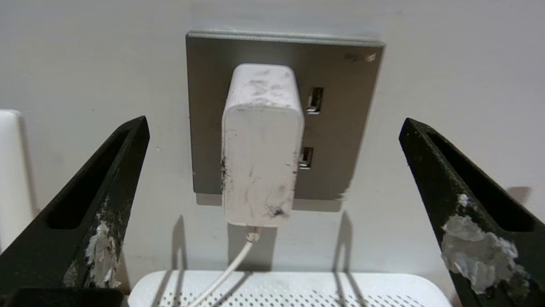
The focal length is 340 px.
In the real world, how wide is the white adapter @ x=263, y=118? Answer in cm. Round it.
3cm

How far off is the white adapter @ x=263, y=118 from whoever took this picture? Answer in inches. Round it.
5in

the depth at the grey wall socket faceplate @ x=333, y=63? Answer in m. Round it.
0.16m

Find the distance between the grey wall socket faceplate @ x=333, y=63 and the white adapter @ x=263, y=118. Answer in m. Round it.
0.06m

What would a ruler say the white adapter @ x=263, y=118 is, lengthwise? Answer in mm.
73mm

